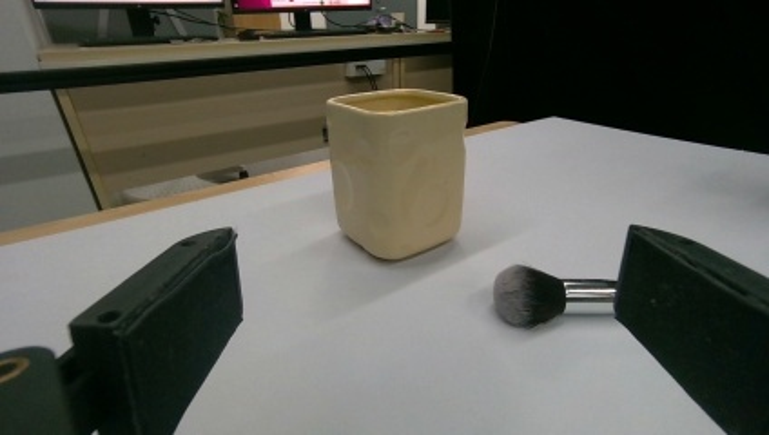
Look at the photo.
Input: How wide does the cup at pixel (396, 169) measure?
Output: Measured across, the cup at pixel (396, 169) comes to 9.6 cm.
Input: Tell me the distance from the camera to the cup at pixel (396, 169).
Output: The distance from the camera to the cup at pixel (396, 169) is 25.2 cm.
